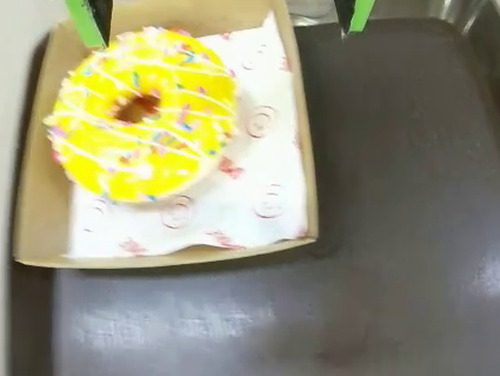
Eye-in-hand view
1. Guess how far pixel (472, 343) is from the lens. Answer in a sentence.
The distance from the camera to pixel (472, 343) is 7.0 in.
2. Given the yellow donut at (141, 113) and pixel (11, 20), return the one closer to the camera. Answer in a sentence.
Weighing the yellow donut at (141, 113) against pixel (11, 20) for camera distance, the nearer is the yellow donut at (141, 113).
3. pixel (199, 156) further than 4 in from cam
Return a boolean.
true
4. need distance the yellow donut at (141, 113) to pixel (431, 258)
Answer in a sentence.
The distance from the yellow donut at (141, 113) to pixel (431, 258) is 6.1 in.
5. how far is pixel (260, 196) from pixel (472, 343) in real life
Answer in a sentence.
The estimated distance from pixel (260, 196) to pixel (472, 343) is 5.0 in.
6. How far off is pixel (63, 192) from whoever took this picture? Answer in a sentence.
From the lens, pixel (63, 192) is about 7.9 in away.
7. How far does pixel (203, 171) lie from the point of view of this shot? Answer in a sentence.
By my estimate, pixel (203, 171) is 7.3 in from the camera.
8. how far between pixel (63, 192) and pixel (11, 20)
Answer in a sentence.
The straight-line distance between pixel (63, 192) and pixel (11, 20) is 6.9 in.
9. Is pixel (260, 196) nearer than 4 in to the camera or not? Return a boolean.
false
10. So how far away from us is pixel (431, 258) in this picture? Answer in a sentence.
The camera is separated from pixel (431, 258) by 7.6 in.
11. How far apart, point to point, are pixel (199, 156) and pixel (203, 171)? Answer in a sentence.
The distance from pixel (199, 156) to pixel (203, 171) is 0.3 in.
